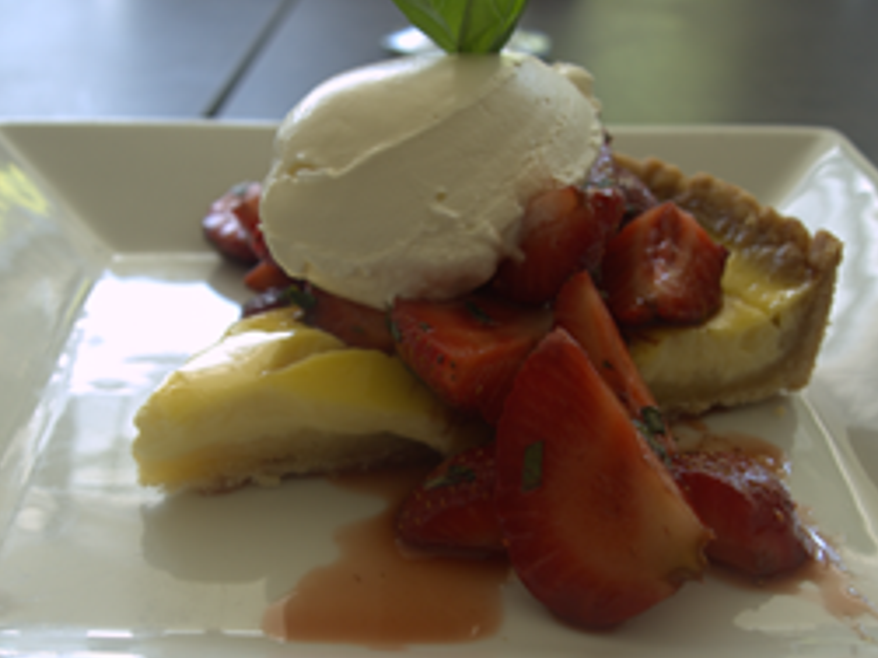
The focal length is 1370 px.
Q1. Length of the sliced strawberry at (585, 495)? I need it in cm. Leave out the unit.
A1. 3.7

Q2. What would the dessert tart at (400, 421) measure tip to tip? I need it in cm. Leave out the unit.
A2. 11.5

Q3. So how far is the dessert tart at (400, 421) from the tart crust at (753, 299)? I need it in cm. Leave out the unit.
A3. 6.6

